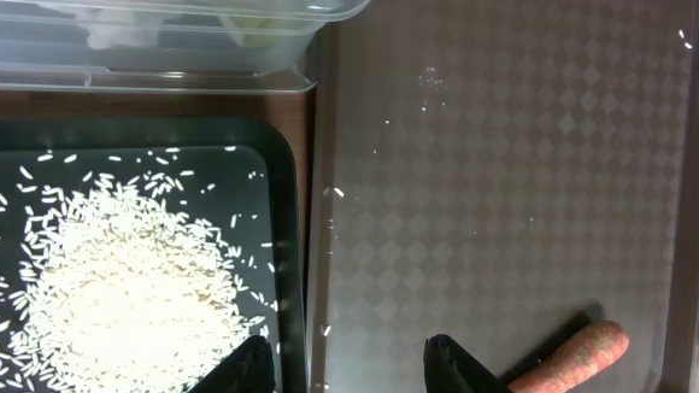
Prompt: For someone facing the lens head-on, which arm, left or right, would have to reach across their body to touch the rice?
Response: left

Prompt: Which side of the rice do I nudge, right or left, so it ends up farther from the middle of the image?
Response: right

